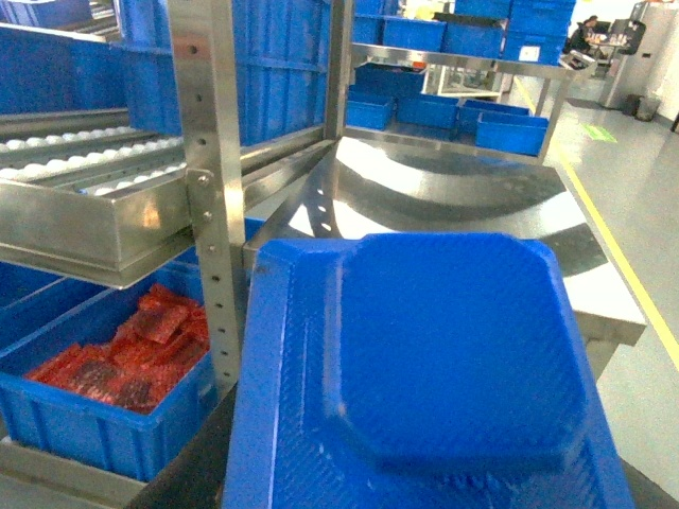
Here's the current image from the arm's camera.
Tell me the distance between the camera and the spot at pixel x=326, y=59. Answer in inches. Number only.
42.7
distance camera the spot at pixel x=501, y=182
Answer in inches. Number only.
37.3
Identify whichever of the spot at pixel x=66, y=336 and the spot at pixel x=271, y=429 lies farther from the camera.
spot at pixel x=66, y=336
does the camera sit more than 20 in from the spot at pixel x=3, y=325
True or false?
True.
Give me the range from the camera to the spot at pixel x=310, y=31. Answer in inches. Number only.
38.7
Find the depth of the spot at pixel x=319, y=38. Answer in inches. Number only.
40.7
